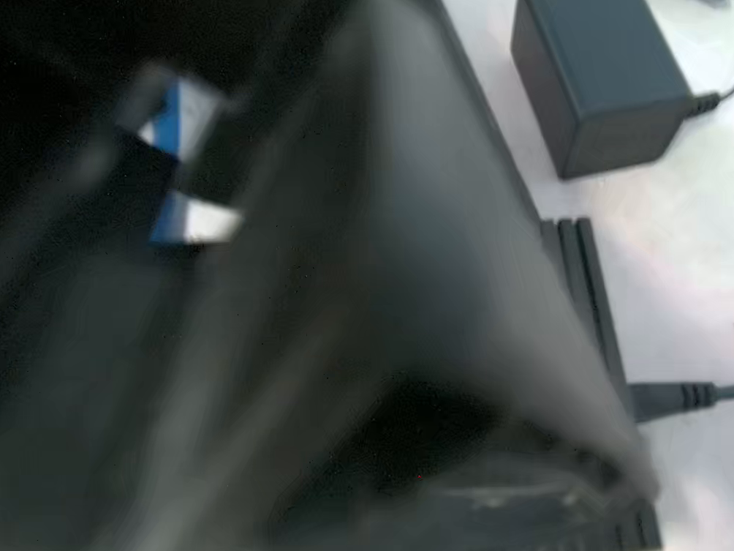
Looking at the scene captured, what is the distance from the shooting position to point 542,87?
137 mm

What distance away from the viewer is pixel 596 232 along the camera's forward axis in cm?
13.1

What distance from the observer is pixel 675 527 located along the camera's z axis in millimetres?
96

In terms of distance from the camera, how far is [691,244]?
0.12 meters

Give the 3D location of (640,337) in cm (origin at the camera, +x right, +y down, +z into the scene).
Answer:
(7.2, 1.5, 11.6)

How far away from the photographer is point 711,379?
10.9 cm

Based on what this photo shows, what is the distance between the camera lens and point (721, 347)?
4.39 inches

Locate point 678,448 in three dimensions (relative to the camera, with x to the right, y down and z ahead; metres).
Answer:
(0.075, 0.039, 0.103)

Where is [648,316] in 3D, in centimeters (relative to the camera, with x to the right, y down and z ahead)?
(7.5, 1.0, 11.8)

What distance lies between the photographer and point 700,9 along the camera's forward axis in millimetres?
163

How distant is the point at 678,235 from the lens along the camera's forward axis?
5.00 inches

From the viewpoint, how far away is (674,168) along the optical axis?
0.14 m
